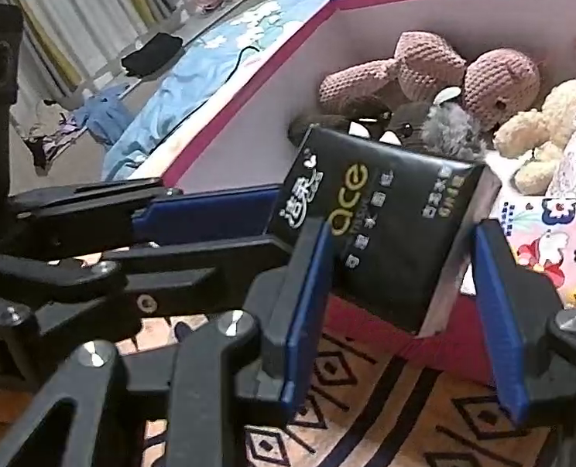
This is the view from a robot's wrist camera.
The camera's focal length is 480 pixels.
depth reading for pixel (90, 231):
175 millimeters
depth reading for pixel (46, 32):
2111 millimeters
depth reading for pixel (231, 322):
88 millimeters
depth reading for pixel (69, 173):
2042 millimeters
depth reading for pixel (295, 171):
150 millimeters
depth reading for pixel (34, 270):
113 millimeters
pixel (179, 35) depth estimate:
2379 millimeters
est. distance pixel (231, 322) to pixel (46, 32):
2588 millimeters
